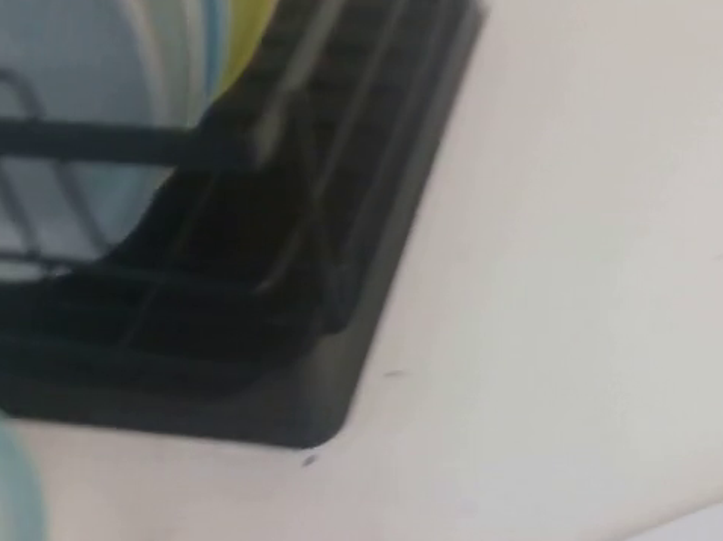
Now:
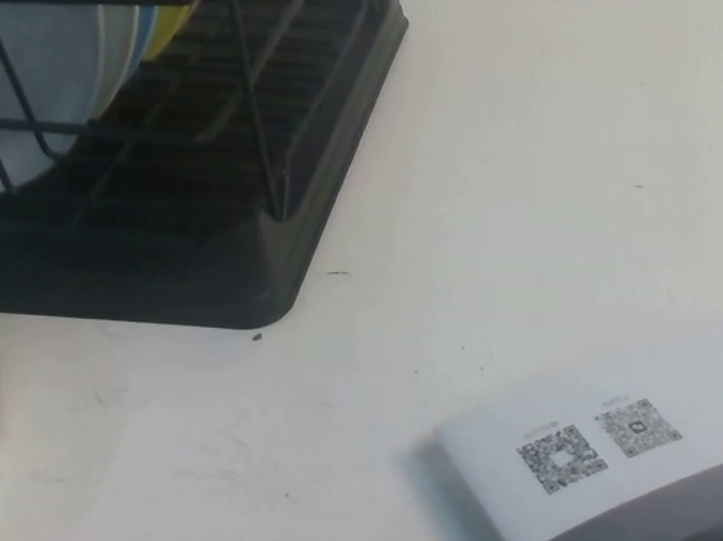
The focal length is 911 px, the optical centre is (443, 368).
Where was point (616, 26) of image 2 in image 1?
[690, 37]
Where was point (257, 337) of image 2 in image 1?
[309, 461]
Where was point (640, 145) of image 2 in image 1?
[716, 207]
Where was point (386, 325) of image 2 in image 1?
[448, 447]
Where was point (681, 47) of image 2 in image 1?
out of view
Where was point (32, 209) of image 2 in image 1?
[83, 328]
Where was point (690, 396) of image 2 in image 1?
out of view
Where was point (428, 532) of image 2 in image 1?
out of view
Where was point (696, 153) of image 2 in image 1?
out of view
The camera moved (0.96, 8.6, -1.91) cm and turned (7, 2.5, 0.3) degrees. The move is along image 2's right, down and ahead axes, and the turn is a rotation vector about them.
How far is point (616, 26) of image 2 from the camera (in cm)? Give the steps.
Match in image 1: (690, 37)
Lens distortion: small
With the camera's turn undone = (690, 37) rotated by (-7, -2.5, -0.3) degrees = (638, 160)
Shift in y = 160 - 26 = 134 px
Pixels from centre = 160 - 368 = -208 px
Depth = (focal length * move down - pixels from centre * move ahead) / shift = (911 * 8.6 - (-208) * (-1.91)) / 134 = (7834.6 - 397.28) / 134 = 7437.32 / 134 = 55.5 cm
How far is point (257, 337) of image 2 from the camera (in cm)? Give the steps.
Match in image 1: (309, 461)
Lens distortion: small
With the camera's turn undone = (309, 461) rotated by (-7, -2.5, -0.3) degrees = (266, 577)
Shift in y = 577 - 337 = 240 px
Pixels from centre = 577 - 368 = 209 px
Depth = (focal length * move down - pixels from centre * move ahead) / shift = (911 * 8.6 - 209 * (-1.91)) / 240 = (7834.6 - (-399.19)) / 240 = 8233.79 / 240 = 34.3 cm
